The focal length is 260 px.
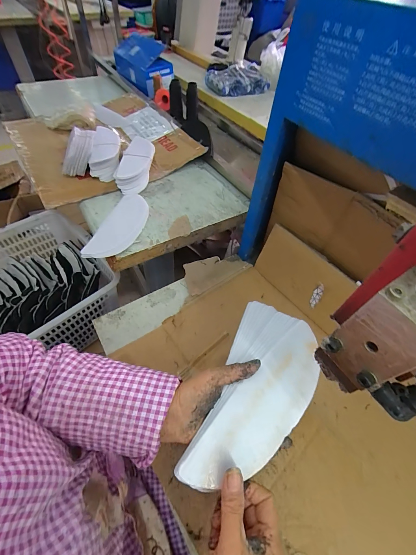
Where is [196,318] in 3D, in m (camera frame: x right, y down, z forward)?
(-0.024, 0.084, 0.534)

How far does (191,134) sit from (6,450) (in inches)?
35.10

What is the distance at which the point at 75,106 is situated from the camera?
3.024ft

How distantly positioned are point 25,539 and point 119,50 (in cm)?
171.2

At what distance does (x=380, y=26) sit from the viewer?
9.90 inches

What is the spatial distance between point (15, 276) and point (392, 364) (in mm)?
937

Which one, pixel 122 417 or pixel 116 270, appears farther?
pixel 116 270

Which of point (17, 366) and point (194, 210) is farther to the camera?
point (194, 210)

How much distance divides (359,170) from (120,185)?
55.0 cm

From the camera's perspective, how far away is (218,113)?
3.231 feet

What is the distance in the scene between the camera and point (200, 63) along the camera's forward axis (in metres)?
1.160

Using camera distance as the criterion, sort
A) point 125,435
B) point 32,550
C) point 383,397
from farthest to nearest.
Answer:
point 125,435 > point 32,550 > point 383,397

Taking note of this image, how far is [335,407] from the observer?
0.447 metres

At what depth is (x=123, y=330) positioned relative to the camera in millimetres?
516

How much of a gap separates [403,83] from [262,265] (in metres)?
0.388

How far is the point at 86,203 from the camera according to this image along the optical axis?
0.662 meters

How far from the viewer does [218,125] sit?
98.6cm

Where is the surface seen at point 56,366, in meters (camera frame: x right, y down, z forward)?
(-0.184, 0.108, 0.314)

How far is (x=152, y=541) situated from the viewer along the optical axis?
378mm

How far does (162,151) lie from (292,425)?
2.659 feet

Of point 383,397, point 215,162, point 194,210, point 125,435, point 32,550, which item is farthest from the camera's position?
point 215,162

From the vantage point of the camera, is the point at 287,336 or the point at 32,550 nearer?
the point at 32,550

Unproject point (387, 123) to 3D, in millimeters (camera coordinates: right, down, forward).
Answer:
(196, -168, 283)
